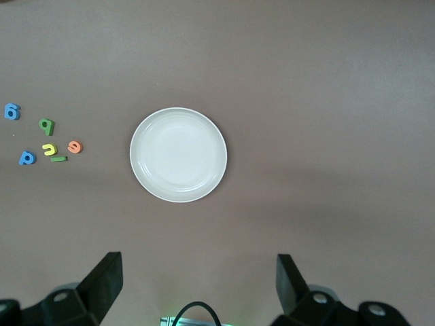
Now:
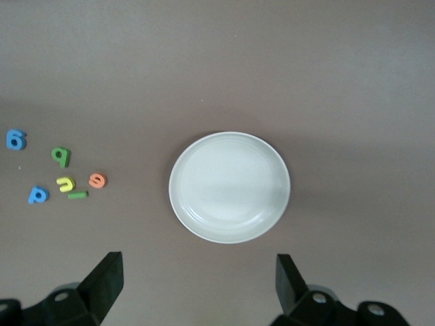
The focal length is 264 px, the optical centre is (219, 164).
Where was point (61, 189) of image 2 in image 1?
[45, 153]
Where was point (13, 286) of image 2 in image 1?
[3, 238]
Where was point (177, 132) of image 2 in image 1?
[138, 108]
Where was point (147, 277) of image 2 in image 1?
[114, 233]
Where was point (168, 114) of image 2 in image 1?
[131, 93]
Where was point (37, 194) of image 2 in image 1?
[26, 157]
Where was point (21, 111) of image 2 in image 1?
[17, 88]
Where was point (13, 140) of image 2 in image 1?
[9, 112]
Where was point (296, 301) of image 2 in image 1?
on the gripper
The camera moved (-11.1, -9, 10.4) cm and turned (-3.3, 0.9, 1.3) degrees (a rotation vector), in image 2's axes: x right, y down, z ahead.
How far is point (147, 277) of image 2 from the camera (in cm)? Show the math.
Same point in image 1: (114, 233)
Lens distortion: small
Corrected for the turn = (114, 233) rotated by (3.3, -0.9, -1.3) degrees = (112, 220)
Parallax in y = 220 - 277 = -57 px
Pixels from centre = 220 - 164 = 56 px
Depth = (focal length * move down - pixels from centre * move ahead) / parallax = (264 * (-9) - 56 * 10.4) / (-57) = (-2376 - 582.4) / (-57) = -2958.4 / (-57) = 51.9 cm
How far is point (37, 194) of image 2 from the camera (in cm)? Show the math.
Same point in image 1: (26, 157)
Lens distortion: small
Corrected for the turn = (26, 157) rotated by (3.3, -0.9, -1.3) degrees = (19, 146)
Parallax in y = 146 - 194 = -48 px
Pixels from centre = 146 - 164 = -18 px
Depth = (focal length * move down - pixels from centre * move ahead) / parallax = (264 * (-9) - (-18) * 10.4) / (-48) = (-2376 - (-187.2)) / (-48) = -2188.8 / (-48) = 45.6 cm
